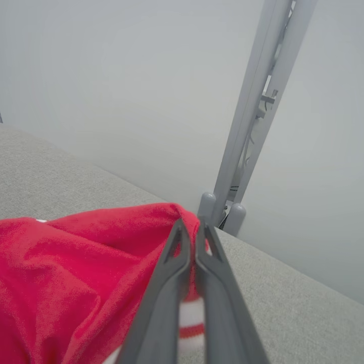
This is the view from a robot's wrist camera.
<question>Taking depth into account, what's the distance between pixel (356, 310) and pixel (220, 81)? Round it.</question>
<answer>About 18 inches</answer>
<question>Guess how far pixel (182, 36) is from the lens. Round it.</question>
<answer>About 20 inches</answer>
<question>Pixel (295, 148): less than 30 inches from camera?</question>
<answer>Yes</answer>
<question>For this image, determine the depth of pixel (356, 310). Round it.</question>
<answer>About 8 inches</answer>
